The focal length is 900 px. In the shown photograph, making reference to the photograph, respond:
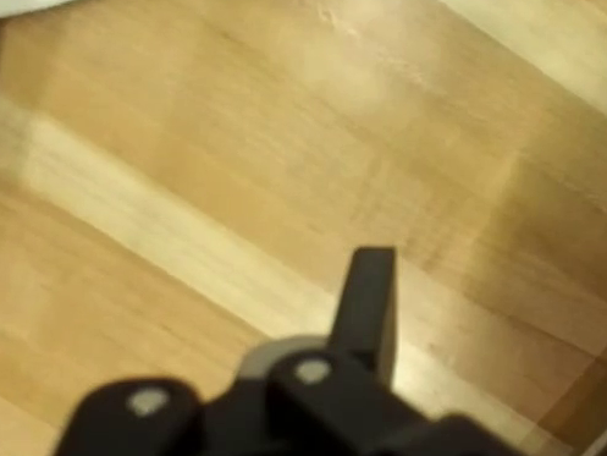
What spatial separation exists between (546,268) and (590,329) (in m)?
0.03

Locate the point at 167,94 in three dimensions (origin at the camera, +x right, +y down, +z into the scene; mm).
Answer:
(-44, -45, 314)

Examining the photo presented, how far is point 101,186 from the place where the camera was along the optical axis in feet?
1.08

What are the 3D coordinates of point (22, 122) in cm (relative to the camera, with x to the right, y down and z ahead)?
(-9.3, -3.6, 32.9)

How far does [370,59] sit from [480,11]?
4.0 cm

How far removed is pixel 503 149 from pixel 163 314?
0.14 metres

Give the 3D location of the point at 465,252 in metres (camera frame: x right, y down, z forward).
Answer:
(0.057, 0.009, 0.312)

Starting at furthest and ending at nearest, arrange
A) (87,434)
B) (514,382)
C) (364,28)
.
(514,382)
(364,28)
(87,434)

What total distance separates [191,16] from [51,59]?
50 millimetres

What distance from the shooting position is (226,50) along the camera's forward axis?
305mm

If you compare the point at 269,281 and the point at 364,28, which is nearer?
the point at 364,28

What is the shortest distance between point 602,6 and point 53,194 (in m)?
0.20

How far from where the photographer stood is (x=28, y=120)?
1.077 ft

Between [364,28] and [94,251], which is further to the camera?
[94,251]

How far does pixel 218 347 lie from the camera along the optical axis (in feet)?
1.13

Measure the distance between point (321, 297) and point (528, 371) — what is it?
80 mm

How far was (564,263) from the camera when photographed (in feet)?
1.00

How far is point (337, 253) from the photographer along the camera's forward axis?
32.1cm

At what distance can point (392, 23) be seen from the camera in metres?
0.29

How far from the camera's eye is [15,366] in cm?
36.1

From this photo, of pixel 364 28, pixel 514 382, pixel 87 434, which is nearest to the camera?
pixel 87 434

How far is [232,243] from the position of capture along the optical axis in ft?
1.08

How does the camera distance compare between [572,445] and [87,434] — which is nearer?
[87,434]
